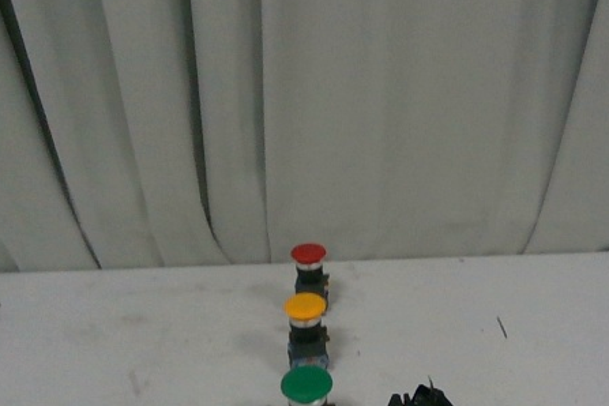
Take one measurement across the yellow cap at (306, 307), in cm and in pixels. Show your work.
Physical size ≈ 3.7 cm
Endpoints: (285, 307), (326, 307)
Size in pixels = 326 - 285 = 41 px
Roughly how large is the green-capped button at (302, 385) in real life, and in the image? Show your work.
Physical size ≈ 3.6 cm
Endpoints: (285, 394), (327, 373)
Size in pixels = √((327 - 285)² + (394 - 373)²) = 47 px
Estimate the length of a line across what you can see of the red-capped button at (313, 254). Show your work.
Physical size ≈ 3.8 cm
Endpoints: (290, 254), (326, 254)
Size in pixels = 326 - 290 = 36 px
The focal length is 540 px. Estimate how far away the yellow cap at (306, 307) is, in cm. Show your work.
Distance = focal length · physical size / size in pixels = 540 · 3.7 / 41 = 48.7 cm
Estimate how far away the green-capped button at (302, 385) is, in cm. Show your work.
Distance = focal length · physical size / size in pixels = 540 · 3.6 / 47 = 41.4 cm
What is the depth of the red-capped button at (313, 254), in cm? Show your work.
Distance = focal length · physical size / size in pixels = 540 · 3.8 / 36 = 57.0 cm
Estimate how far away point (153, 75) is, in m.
0.566
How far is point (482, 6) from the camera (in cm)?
54.1
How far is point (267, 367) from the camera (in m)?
0.542
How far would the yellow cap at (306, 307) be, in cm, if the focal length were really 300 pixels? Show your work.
Distance = focal length · physical size / size in pixels = 300 · 3.7 / 41 = 27.1 cm
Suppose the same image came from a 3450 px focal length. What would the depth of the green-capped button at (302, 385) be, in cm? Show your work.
Distance = focal length · physical size / size in pixels = 3450 · 3.6 / 47 = 264.3 cm
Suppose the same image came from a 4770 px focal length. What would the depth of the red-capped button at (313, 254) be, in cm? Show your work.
Distance = focal length · physical size / size in pixels = 4770 · 3.8 / 36 = 503.5 cm
